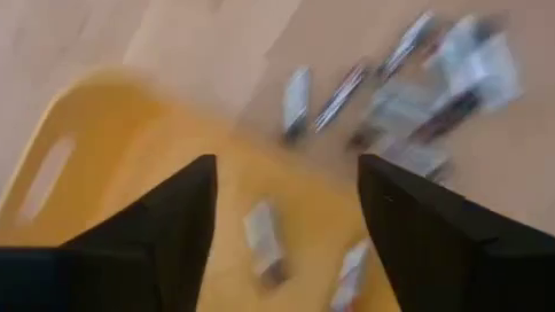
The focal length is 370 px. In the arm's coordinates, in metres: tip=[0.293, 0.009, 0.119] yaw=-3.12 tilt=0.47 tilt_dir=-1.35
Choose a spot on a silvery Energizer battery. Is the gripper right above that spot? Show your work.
Silvery Energizer battery: at (295, 106)
Going straight down, the gripper lands at: (291, 160)
Gap right in the image ≈ 0.003 m
Gap up in the image ≈ 0.035 m
Image right, in the arm's axes = (cos(yaw), sin(yaw)) = (cos(-3.12), sin(-3.12)) = (-1.000, -0.022)
Image up, in the arm's axes = (-sin(yaw), cos(yaw)) = (0.022, -1.000)
Move = gap right · image right + gap up · image up = 0.003 · (-1.000, -0.022) + 0.035 · (0.022, -1.000) = (-0.002, -0.035) m
New position = tip + move = (0.293, 0.009) + (-0.002, -0.035) = (0.291, -0.026) m
Length of the move = √((-0.002)² + (-0.035)²) = 0.035 m
Lined up (within 0.02 m)? 0.035 ≥ 0.02, so no
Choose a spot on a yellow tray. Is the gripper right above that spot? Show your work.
Yellow tray: at (119, 135)
Going straight down, the gripper lands at: (291, 160)
Gap right in the image ≈ -0.110 m
Gap up in the image ≈ 0.016 m
Image right, in the arm's axes = (cos(yaw), sin(yaw)) = (cos(-3.12), sin(-3.12)) = (-1.000, -0.022)
Image up, in the arm's axes = (-sin(yaw), cos(yaw)) = (0.022, -1.000)
Move = gap right · image right + gap up · image up = -0.110 · (-1.000, -0.022) + 0.016 · (0.022, -1.000) = (0.110, -0.014) m
New position = tip + move = (0.293, 0.009) + (0.110, -0.014) = (0.403, -0.005) m
Length of the move = √(0.110² + (-0.014)²) = 0.111 m
Lined up (within 0.02 m)? 0.111 ≥ 0.02, so no
